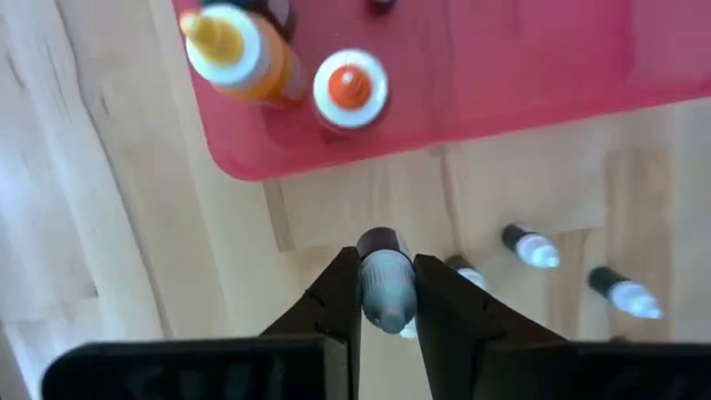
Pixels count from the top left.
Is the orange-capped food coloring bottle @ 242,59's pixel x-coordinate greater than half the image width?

no

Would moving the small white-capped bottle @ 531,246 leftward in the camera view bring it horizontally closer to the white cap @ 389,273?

yes

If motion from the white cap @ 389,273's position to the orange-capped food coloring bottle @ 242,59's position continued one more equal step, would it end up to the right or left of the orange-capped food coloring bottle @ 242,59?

left

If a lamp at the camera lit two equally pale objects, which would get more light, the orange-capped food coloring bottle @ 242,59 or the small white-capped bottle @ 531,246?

the orange-capped food coloring bottle

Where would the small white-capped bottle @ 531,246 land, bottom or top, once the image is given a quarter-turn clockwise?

bottom

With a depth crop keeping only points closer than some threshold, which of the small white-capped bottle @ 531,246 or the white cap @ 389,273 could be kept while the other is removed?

the white cap

